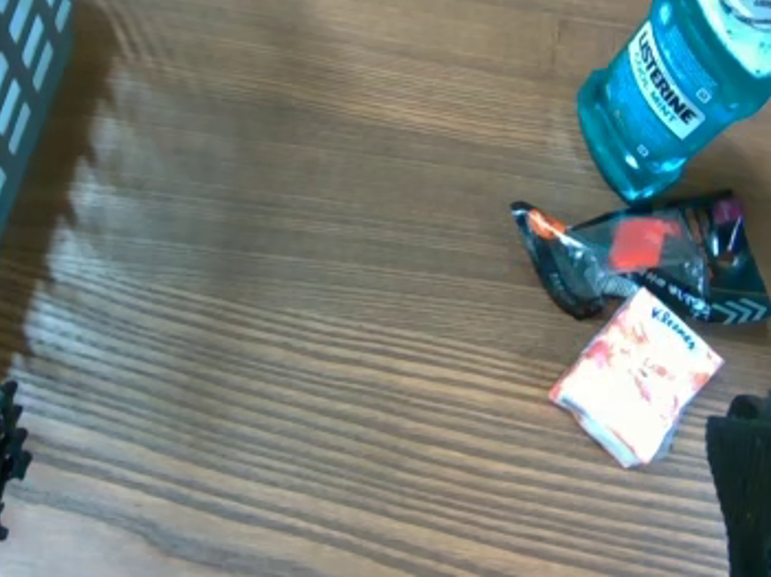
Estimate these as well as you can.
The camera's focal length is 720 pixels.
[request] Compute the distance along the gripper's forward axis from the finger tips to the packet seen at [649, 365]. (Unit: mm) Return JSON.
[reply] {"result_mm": 203}
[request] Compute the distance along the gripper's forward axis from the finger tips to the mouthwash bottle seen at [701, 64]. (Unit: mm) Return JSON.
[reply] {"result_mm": 237}
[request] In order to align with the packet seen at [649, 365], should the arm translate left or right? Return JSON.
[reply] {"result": "right"}
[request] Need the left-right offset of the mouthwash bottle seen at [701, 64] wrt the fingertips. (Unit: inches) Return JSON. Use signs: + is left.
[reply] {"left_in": -6}
